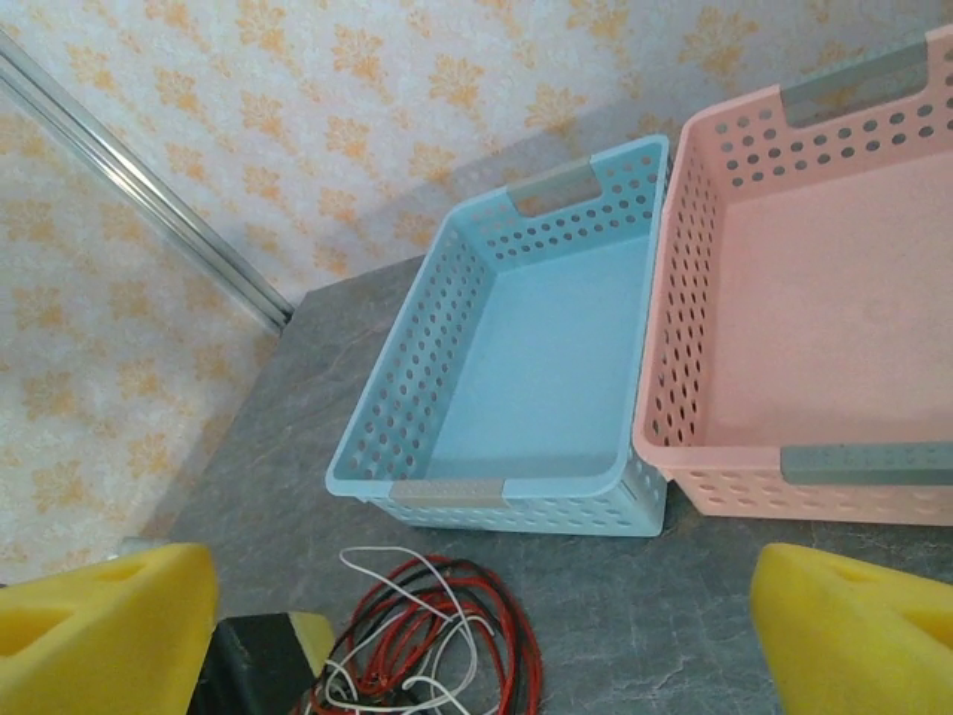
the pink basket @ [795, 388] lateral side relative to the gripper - Right.
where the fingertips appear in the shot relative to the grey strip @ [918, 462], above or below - Below.
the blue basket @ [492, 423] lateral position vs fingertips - 0.7 cm right.
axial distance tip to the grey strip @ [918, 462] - 9.9 cm.
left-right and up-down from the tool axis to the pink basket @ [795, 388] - 18.2 cm right, 9.3 cm down.
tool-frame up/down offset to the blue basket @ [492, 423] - 17.5 cm down.
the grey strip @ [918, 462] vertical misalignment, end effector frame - 5.3 cm down.
